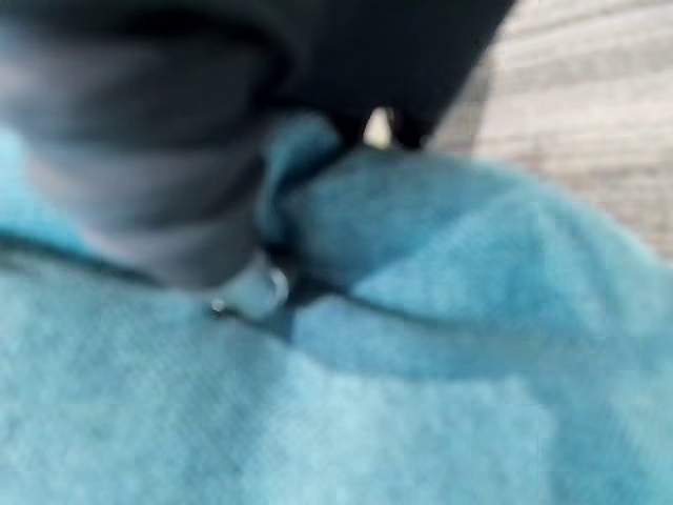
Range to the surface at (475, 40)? ~6.8 centimeters
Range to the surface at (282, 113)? ~6.8 centimeters
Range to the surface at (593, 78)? ~28.2 centimeters
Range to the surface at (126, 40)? ~4.2 centimeters
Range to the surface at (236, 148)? ~6.2 centimeters
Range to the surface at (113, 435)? ~9.8 centimeters
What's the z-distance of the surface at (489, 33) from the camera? ~6.8 centimeters
